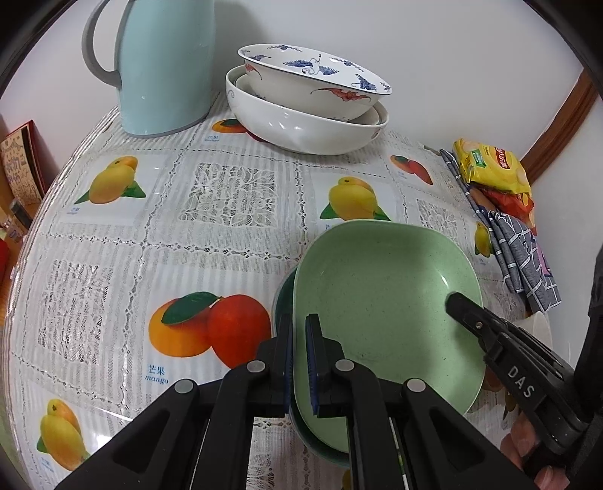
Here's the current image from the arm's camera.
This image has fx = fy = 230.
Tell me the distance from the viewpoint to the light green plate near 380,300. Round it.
I'd estimate 16 cm.

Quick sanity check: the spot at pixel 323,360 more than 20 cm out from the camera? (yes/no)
no

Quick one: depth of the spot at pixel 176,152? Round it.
20 cm, roughly.

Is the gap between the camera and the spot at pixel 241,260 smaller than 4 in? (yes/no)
no

